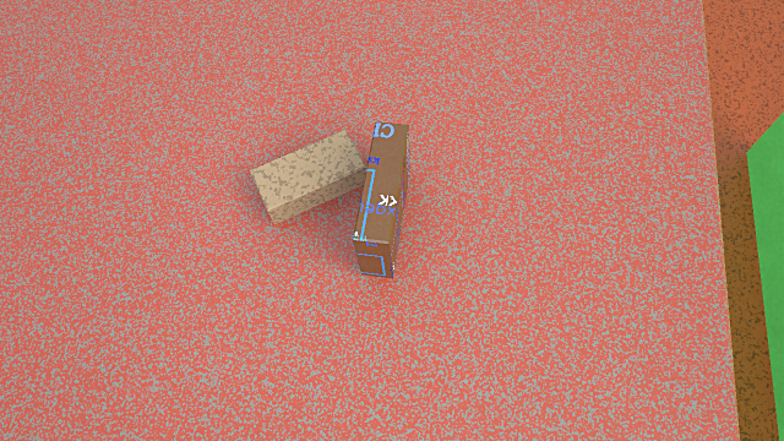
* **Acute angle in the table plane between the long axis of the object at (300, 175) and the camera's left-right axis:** 26 degrees
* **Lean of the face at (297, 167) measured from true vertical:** 90 degrees
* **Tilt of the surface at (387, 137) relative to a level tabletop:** 0 degrees
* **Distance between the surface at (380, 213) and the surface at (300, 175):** 6 centimetres
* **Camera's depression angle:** 63 degrees
